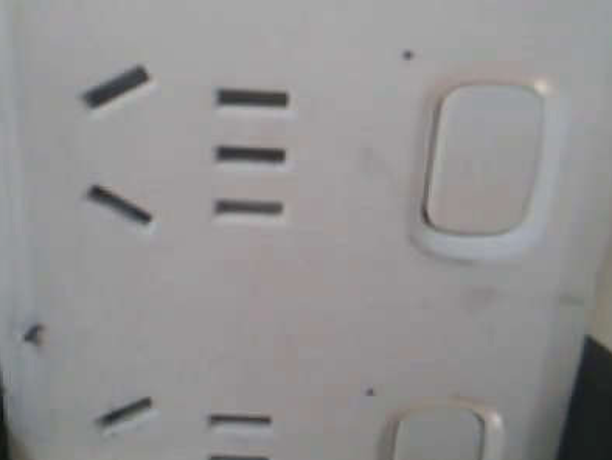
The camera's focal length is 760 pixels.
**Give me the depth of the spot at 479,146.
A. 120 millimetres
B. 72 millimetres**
B.

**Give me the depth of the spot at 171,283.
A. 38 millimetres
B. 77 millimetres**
B.

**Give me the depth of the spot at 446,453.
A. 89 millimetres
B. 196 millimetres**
A.

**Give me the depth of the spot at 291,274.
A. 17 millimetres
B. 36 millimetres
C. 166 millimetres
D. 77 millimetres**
D.

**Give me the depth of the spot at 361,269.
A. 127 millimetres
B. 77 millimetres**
B.

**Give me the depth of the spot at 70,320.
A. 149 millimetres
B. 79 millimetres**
B.

